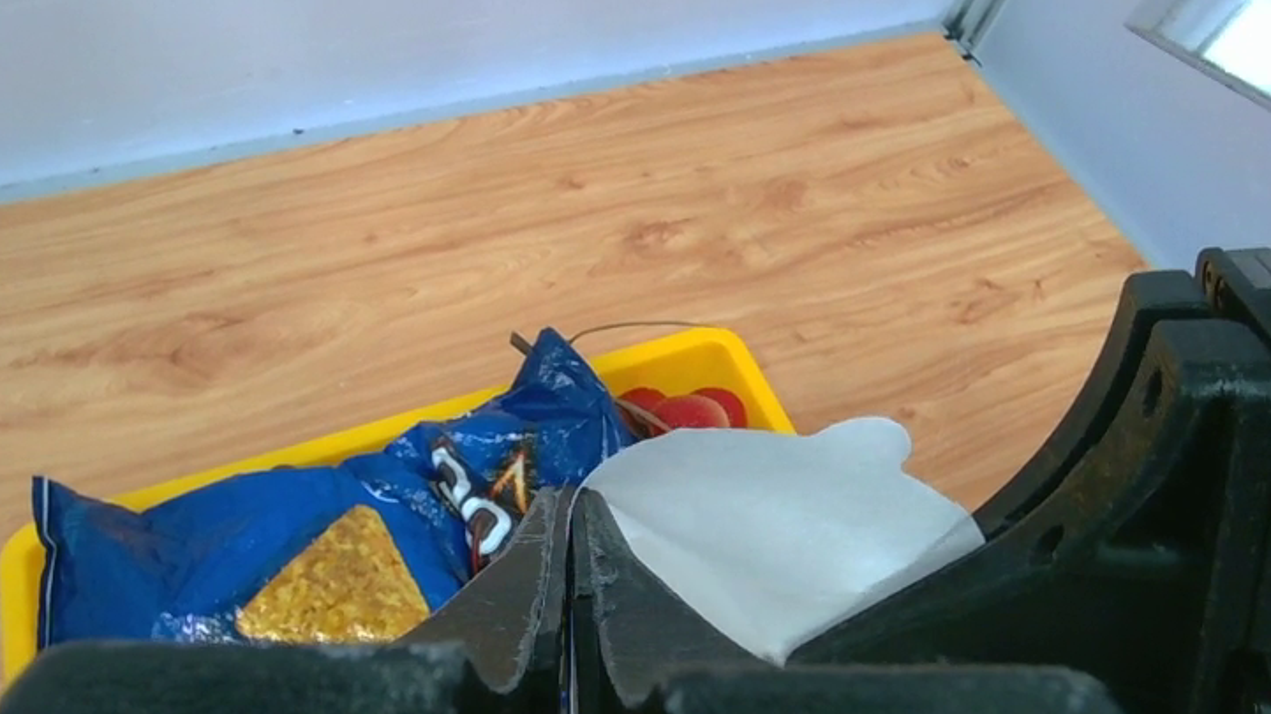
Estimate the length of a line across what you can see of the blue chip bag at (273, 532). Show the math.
Physical size ≈ 23.8 cm
Edges: (39, 601), (626, 430)
Size in the image = √((626 − 39)² + (601 − 430)²) = 611 px
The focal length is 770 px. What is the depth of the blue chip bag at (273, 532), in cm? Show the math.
Distance from the camera = focal length × physical size / size in the image = 770 × 23.8 / 611 = 30.0 cm
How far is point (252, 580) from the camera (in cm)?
27.2
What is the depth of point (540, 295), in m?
0.502
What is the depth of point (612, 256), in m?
0.524
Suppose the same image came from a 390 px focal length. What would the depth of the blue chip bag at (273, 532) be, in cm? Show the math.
Distance from the camera = focal length × physical size / size in the image = 390 × 23.8 / 611 = 15.2 cm
